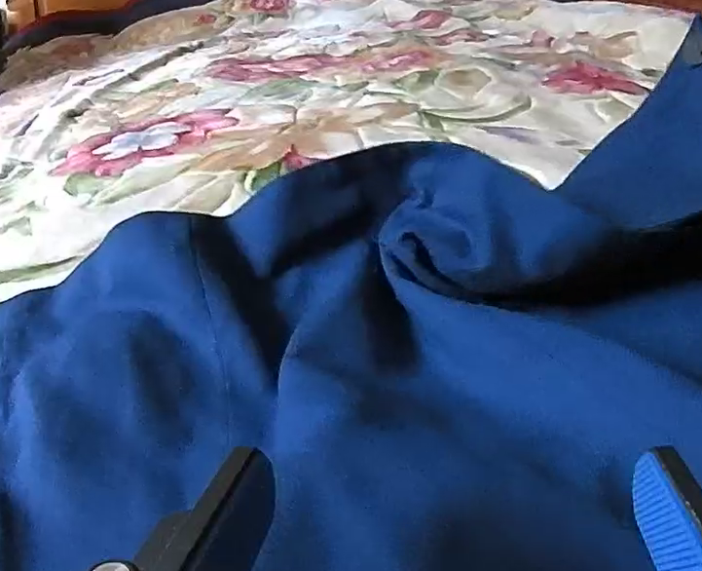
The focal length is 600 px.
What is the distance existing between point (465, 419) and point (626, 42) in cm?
79.1

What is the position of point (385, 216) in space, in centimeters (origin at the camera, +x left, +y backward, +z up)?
(-1.6, -28.7, 3.3)

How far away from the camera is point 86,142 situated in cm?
63.1

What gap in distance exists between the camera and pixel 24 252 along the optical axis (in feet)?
1.342

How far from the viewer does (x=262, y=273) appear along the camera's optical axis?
287 millimetres

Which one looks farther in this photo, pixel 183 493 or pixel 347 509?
pixel 183 493

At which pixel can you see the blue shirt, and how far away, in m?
[468, 432], 0.169 m

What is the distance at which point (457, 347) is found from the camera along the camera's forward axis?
0.209 meters

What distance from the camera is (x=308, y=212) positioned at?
29.1 centimetres

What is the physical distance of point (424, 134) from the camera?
1.710 feet

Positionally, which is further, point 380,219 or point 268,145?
point 268,145

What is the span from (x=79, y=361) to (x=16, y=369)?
5.8cm

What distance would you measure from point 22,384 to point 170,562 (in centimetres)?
20.3

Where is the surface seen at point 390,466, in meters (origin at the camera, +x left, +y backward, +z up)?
(-0.010, -0.153, -0.047)

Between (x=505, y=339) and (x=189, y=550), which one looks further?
(x=505, y=339)

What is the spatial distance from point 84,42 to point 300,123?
3.218 ft

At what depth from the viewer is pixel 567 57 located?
0.740m

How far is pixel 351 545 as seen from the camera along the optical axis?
0.131m
